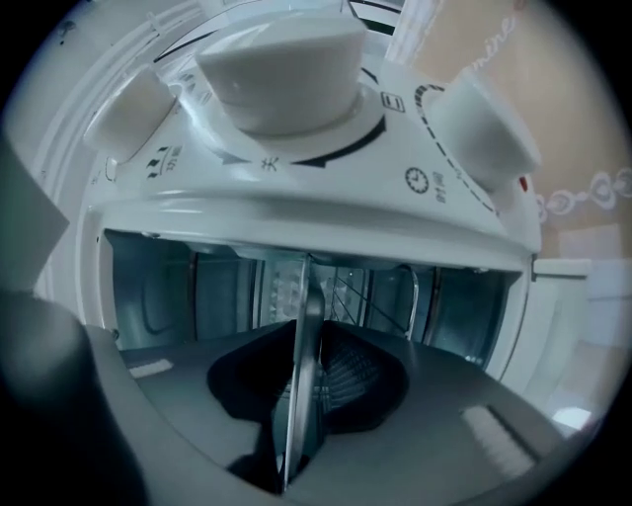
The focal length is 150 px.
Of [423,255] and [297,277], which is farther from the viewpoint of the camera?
[297,277]

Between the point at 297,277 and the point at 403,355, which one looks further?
the point at 297,277

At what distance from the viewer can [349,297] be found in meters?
0.27

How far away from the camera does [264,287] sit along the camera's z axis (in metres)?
0.27

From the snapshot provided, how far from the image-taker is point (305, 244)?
4.3 centimetres

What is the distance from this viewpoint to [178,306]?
86mm

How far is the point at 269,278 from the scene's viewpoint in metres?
0.27

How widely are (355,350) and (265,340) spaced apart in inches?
1.91

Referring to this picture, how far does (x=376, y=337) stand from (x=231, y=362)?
7.0 centimetres

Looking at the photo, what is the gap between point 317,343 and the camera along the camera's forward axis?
94 mm

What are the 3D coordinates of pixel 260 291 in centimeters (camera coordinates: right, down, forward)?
(-9.7, 7.7, 25.9)

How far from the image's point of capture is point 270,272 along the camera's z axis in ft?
0.88

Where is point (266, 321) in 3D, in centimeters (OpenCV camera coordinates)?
(-9.1, 14.0, 26.4)

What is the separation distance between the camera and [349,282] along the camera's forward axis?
26.6 centimetres

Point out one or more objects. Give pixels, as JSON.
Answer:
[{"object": "wire rack", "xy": [356, 290]}, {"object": "baking tray", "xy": [302, 386]}]

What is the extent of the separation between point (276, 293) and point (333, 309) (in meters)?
0.11

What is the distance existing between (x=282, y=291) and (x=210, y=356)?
0.739 ft
